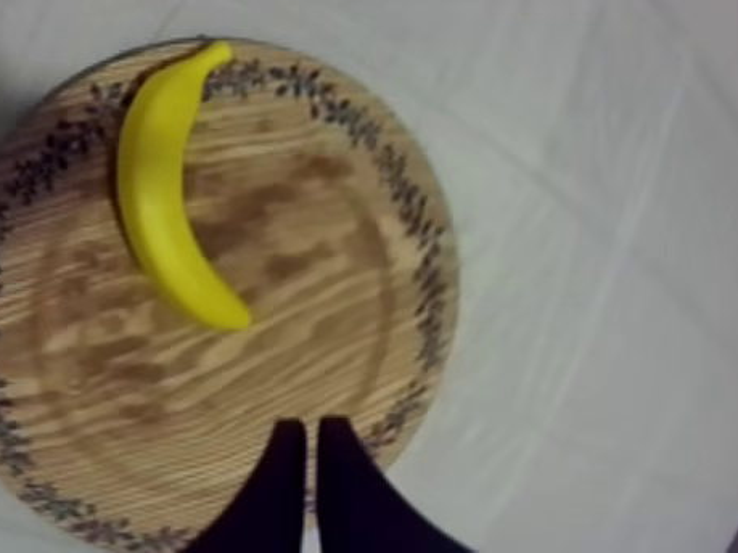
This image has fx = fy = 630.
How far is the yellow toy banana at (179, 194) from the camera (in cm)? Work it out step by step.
Physical size ≈ 13.1 cm
Edge pixels: (170, 65), (188, 311)
Size in pixels = sqrt((188 - 170)^2 + (311 - 65)^2) = 247 px
Depth = focal length * physical size / size in pixels = 630 * 13.1 / 247 = 33.4 cm
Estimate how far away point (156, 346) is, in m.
0.34
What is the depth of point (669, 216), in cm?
51.9
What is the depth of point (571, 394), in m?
0.50
